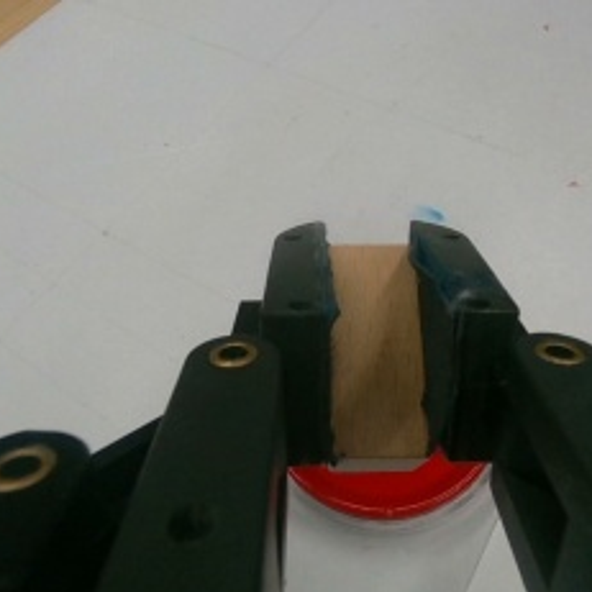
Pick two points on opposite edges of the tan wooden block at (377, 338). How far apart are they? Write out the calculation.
Actual span: about 3.8 cm
Edge pixels: (376, 244), (379, 459)
Span in the image = sqrt((379 - 376)^2 + (459 - 244)^2) = 215 px
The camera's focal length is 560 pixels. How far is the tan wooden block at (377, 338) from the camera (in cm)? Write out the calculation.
Distance from the camera = focal length * actual span / span in the image = 560 * 3.8 / 215 = 9.9 cm
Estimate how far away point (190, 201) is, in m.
0.24
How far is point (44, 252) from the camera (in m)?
0.24
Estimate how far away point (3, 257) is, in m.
0.24
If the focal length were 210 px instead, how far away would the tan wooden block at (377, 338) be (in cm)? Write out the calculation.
Distance from the camera = focal length * actual span / span in the image = 210 * 3.8 / 215 = 3.7 cm
